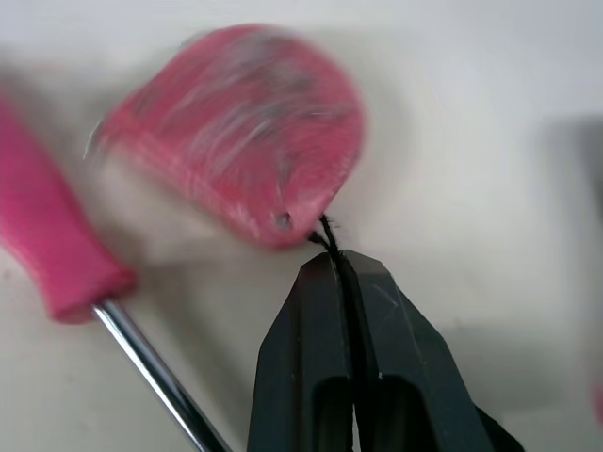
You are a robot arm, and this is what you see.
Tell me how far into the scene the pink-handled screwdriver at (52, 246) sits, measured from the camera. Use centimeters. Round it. 9 centimeters
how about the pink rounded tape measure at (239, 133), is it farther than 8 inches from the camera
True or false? false
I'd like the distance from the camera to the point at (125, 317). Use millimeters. 83 millimeters
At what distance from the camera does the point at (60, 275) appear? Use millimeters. 84 millimeters
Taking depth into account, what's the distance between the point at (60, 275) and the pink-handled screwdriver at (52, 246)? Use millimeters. 8 millimeters
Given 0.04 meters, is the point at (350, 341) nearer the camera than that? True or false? false
